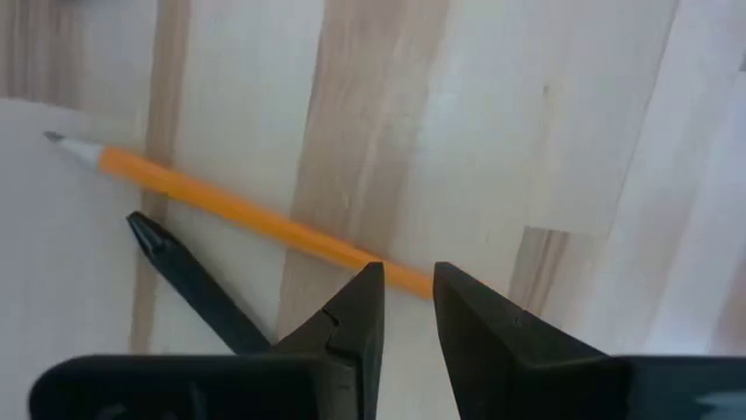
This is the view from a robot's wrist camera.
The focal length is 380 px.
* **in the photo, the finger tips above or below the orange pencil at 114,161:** below
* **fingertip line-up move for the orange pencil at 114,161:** left by 8 centimeters; up by 3 centimeters
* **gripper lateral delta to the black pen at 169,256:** left by 7 centimeters
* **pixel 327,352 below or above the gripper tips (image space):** below
